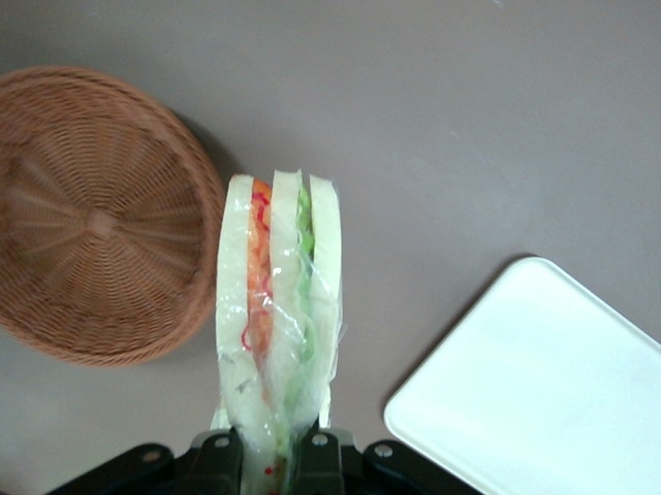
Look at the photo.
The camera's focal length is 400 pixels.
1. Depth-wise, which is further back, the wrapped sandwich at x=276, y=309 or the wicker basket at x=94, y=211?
The wicker basket is further.
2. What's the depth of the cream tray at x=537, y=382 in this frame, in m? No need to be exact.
Around 0.45 m.
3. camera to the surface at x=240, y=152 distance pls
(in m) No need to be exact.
It's about 0.41 m away.
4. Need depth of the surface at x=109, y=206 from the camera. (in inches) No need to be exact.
16 in from the camera.
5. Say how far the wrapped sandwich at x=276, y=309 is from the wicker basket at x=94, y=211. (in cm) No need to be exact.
Close to 37 cm.
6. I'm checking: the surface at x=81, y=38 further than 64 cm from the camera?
No.
